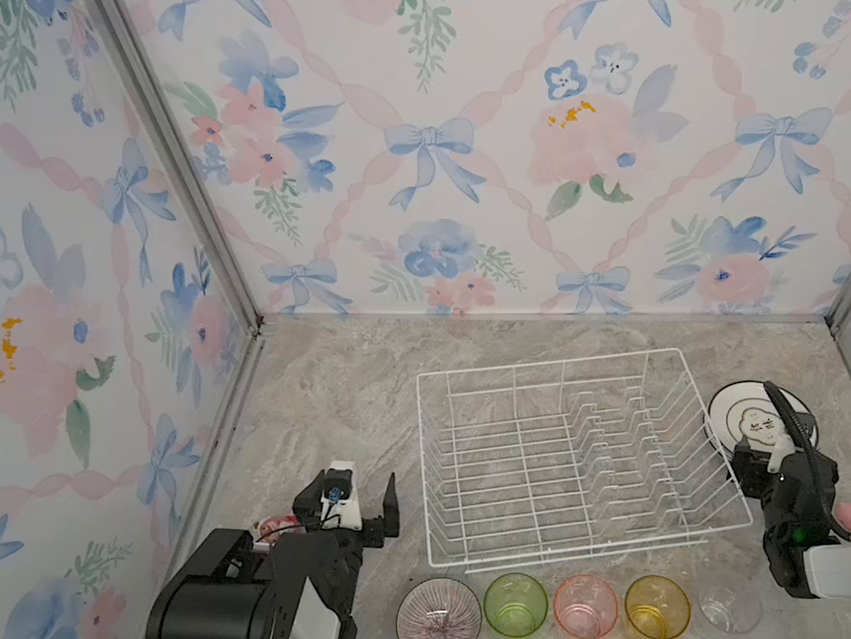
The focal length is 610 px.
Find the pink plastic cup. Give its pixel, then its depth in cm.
(586, 607), 86.3 cm
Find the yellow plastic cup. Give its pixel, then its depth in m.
(657, 608), 0.858 m
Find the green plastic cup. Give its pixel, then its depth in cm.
(516, 604), 86.3 cm
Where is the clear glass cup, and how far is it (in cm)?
(724, 609), 86.6 cm
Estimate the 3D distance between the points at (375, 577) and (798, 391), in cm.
80.5
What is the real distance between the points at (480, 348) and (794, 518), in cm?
63.9
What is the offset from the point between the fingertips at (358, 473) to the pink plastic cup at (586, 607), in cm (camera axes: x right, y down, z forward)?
32.7, 18.5, -2.5
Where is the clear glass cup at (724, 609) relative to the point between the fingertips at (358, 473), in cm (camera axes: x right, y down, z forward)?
52.3, 18.9, -2.2
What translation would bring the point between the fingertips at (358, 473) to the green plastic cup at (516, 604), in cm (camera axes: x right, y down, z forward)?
22.9, 18.0, -2.5
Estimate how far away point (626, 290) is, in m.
1.224
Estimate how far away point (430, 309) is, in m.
1.250
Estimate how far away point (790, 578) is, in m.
0.711
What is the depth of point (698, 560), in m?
0.916
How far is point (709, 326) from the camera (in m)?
1.224
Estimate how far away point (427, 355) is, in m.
1.174
